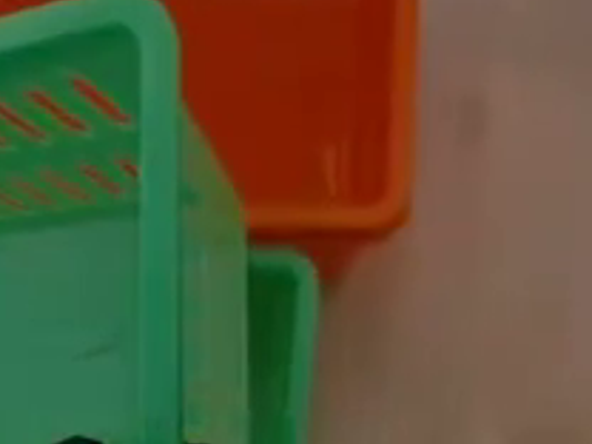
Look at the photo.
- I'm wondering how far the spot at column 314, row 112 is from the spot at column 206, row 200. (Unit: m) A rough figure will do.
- 0.15 m.
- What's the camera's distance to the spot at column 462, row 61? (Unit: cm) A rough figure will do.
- 28 cm.
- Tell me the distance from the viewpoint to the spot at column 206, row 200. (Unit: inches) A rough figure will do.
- 5 in.
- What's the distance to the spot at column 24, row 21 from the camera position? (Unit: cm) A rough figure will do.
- 12 cm.
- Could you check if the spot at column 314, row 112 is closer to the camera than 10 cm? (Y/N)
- N.
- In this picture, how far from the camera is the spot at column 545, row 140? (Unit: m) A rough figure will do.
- 0.27 m.
